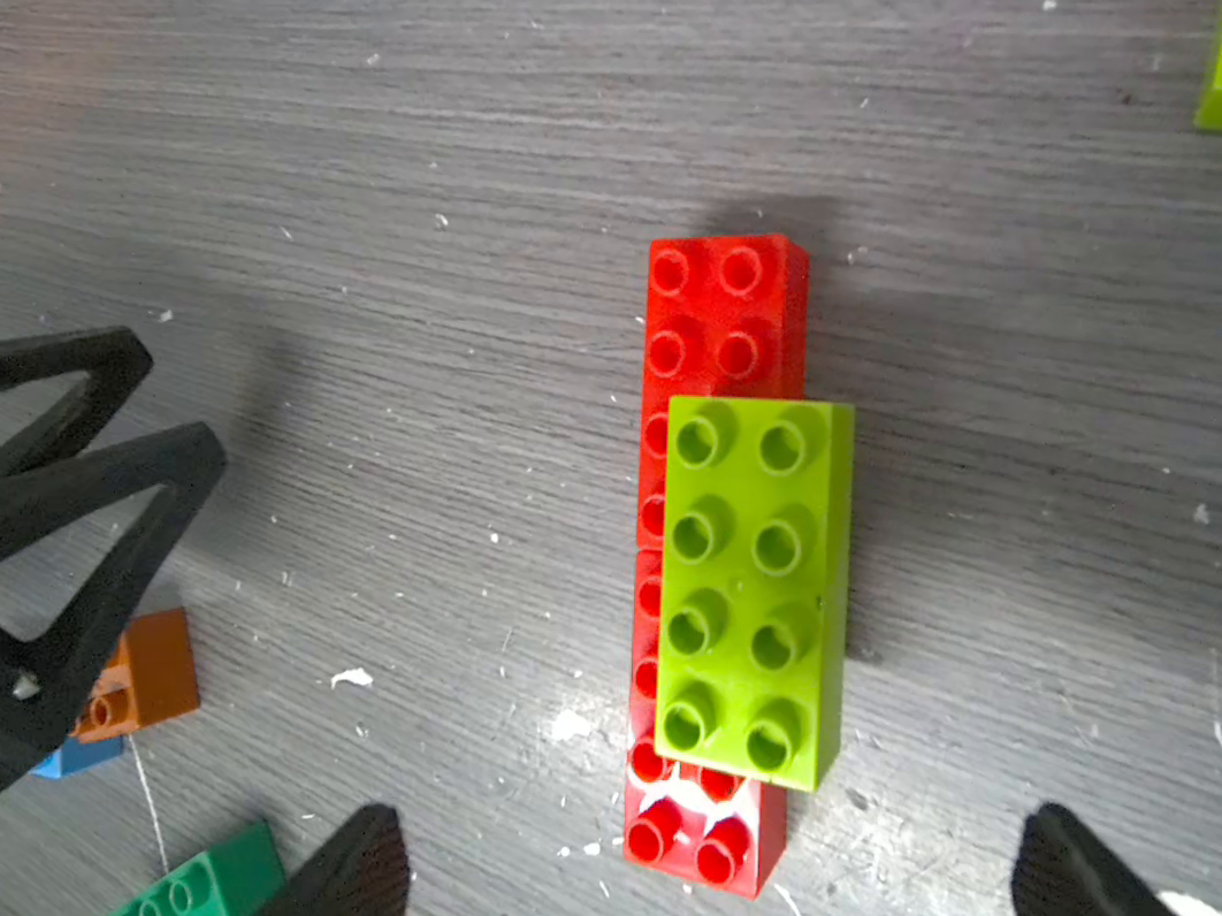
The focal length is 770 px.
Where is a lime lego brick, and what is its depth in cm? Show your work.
Location: (753, 635)
Endpoints: (661, 589), (845, 597)
Apparent size = √((845 - 661)² + (597 - 589)²) = 184 px
Real size ≈ 3.4 cm
Distance = focal length × real size / apparent size = 770 × 3.4 / 184 = 14.2 cm
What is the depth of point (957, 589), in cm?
16.0
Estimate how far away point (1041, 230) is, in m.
0.154
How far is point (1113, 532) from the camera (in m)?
0.149
